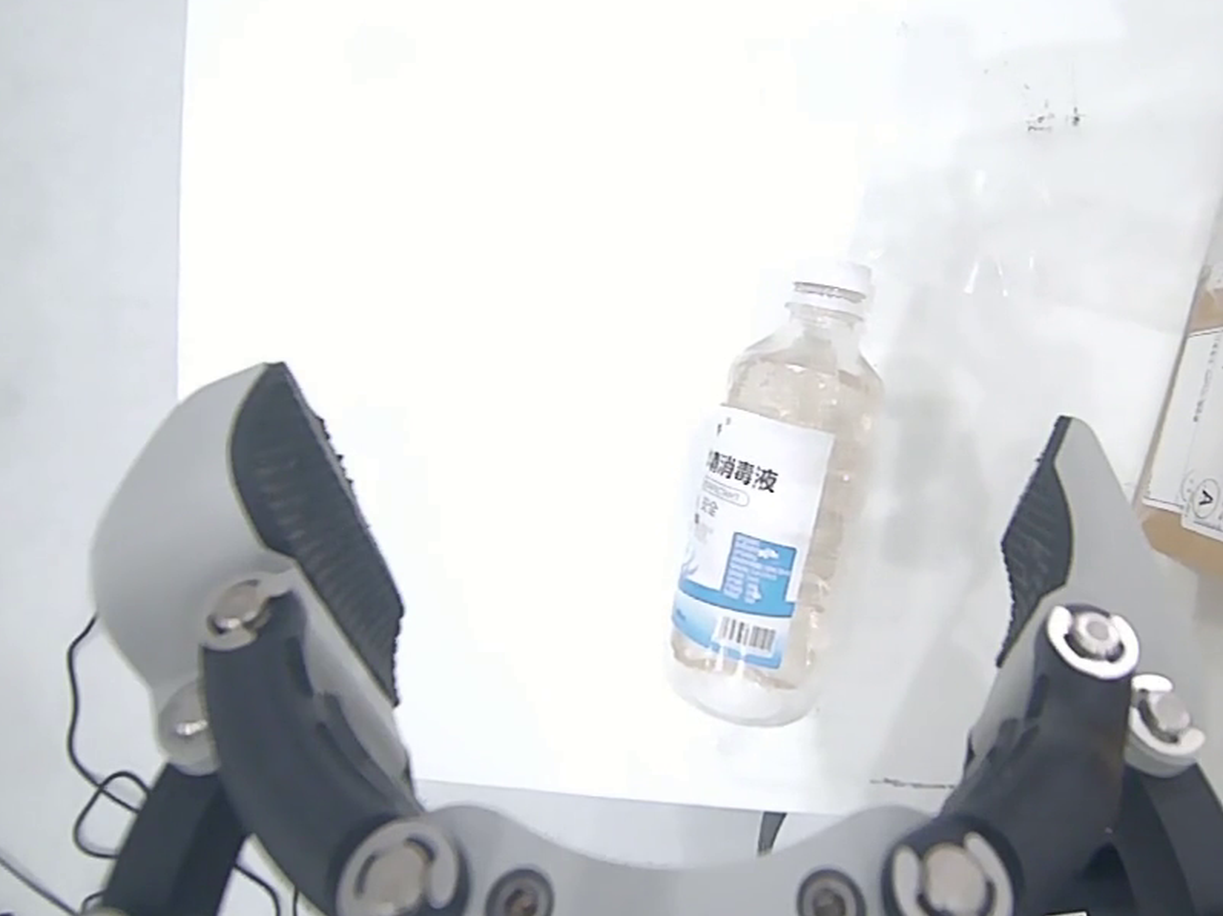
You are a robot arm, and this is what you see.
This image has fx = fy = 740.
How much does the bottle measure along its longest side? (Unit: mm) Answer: 180 mm
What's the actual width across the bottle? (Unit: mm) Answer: 61 mm
